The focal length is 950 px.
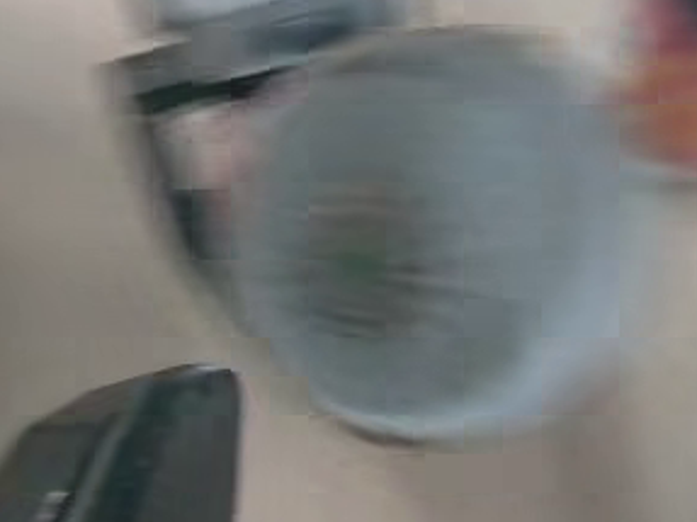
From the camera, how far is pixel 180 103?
24.9 centimetres

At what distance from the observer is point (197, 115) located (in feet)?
0.835

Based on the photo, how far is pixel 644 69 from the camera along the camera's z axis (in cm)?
34.2

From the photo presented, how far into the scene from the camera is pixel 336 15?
205 millimetres

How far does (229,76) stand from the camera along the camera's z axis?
21.3 centimetres

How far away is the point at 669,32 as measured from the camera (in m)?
0.329

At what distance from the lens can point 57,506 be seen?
0.067m

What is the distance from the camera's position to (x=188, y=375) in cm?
9.0
